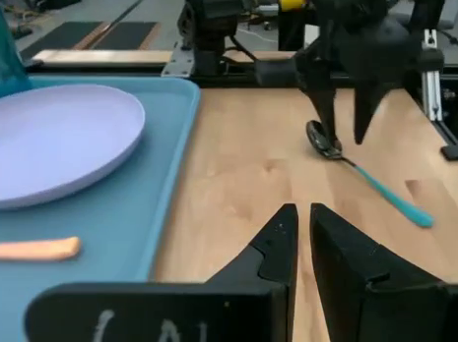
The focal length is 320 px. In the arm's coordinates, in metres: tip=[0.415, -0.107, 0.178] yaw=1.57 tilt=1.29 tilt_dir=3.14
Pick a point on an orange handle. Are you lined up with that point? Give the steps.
Orange handle: pixel (40, 250)
Going straight down, the gripper lands: below the picture
Error right in the picture ≈ -0.223 m
Error up in the picture ≈ 0.115 m
Picture right, in the arm's axes = (cos(yaw), sin(yaw)) = (cos(1.57), sin(1.57)) = (0.001, 1.000)
Picture up, in the arm's axes = (-sin(yaw), cos(yaw)) = (-1.000, 0.001)
Move = error right × picture right + error up × picture up = -0.223 × (0.001, 1.000) + 0.115 × (-1.000, 0.001) = (-0.115, -0.223) m
New position = tip + move = (0.415, -0.107) + (-0.115, -0.223) = (0.300, -0.330) m
Distance to move = √((-0.115)² + (-0.223)²) = 0.251 m
Lined up (within 0.02 m)? 0.251 ≥ 0.02, so no
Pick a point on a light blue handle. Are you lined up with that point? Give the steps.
Light blue handle: pixel (415, 214)
Going straight down, the gripper lands: below the picture
Error right in the picture ≈ 0.151 m
Error up in the picture ≈ 0.177 m
Picture right, in the arm's axes = (cos(yaw), sin(yaw)) = (cos(1.57), sin(1.57)) = (0.001, 1.000)
Picture up, in the arm's axes = (-sin(yaw), cos(yaw)) = (-1.000, 0.001)
Move = error right × picture right + error up × picture up = 0.151 × (0.001, 1.000) + 0.177 × (-1.000, 0.001) = (-0.177, 0.151) m
New position = tip + move = (0.415, -0.107) + (-0.177, 0.151) = (0.238, 0.044) m
Distance to move = √((-0.177)² + 0.151²) = 0.233 m
Lined up (within 0.02 m)? 0.233 ≥ 0.02, so no
